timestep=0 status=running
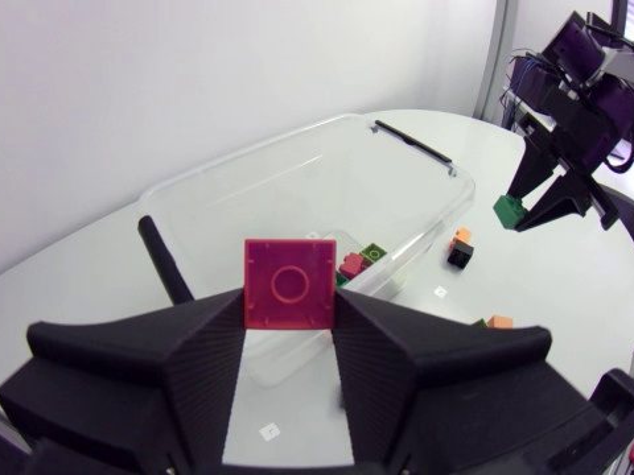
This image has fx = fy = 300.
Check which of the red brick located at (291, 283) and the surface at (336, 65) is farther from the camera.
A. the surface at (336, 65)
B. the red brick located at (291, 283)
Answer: A
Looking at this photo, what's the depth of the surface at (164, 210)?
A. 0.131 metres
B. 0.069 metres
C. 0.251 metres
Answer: C
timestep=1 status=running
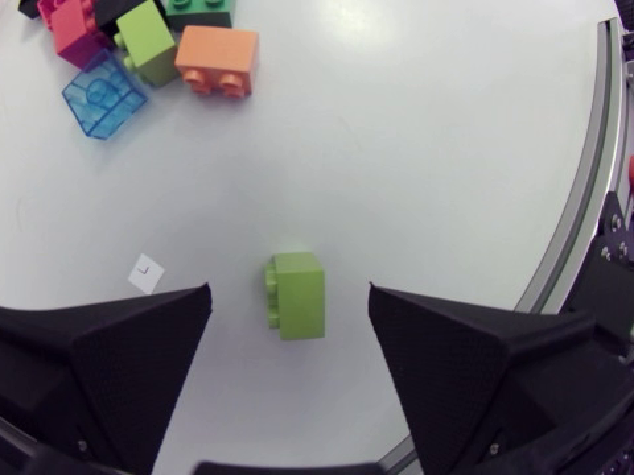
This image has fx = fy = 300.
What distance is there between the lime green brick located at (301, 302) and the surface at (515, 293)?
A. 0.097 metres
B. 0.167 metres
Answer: B
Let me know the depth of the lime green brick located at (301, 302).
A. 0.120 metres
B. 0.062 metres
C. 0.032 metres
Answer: A
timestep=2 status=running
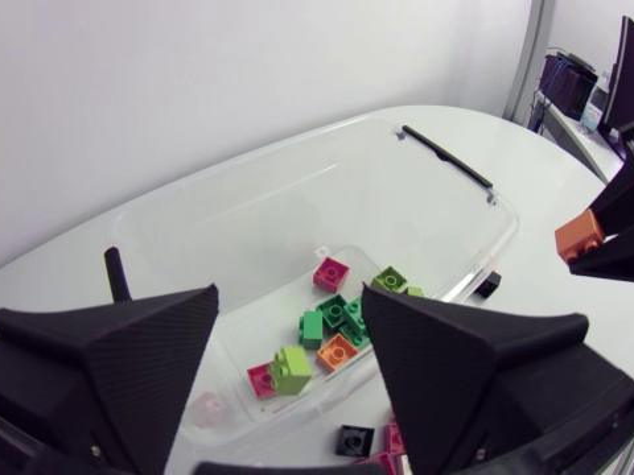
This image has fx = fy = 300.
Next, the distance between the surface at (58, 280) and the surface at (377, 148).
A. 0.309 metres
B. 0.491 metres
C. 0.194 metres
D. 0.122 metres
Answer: B
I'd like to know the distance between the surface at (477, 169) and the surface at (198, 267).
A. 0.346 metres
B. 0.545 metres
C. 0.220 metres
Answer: B
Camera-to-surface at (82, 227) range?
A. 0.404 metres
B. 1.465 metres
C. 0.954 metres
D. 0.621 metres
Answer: A
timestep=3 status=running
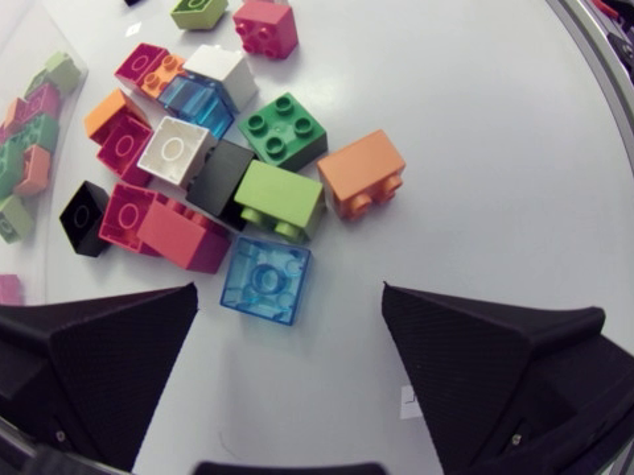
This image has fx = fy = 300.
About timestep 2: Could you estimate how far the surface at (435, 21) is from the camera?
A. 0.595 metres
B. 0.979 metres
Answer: A
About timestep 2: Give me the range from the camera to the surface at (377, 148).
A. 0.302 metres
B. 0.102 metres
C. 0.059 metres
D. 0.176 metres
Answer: A
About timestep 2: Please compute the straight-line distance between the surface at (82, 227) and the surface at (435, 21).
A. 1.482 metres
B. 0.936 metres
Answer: B
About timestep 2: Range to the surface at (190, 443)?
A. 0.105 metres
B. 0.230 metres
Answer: A
